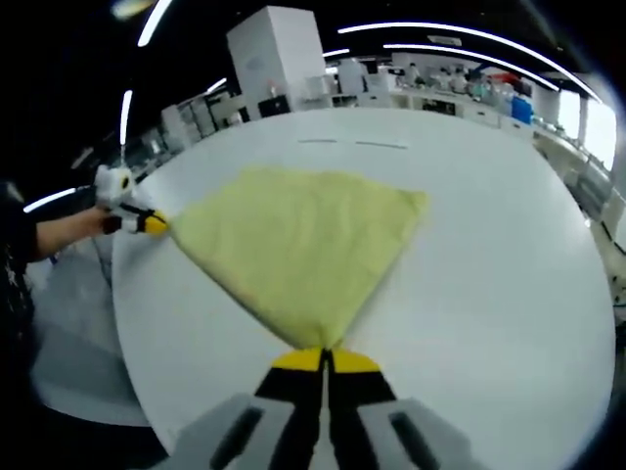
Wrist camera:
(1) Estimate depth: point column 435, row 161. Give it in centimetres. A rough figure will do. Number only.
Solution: 31
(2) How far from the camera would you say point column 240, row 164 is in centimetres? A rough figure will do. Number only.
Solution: 47
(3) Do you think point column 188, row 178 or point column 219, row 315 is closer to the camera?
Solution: point column 219, row 315
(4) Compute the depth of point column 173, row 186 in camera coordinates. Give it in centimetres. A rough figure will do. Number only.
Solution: 53
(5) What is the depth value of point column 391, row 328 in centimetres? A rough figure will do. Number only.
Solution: 14
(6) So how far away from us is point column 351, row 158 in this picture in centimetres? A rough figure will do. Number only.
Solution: 35
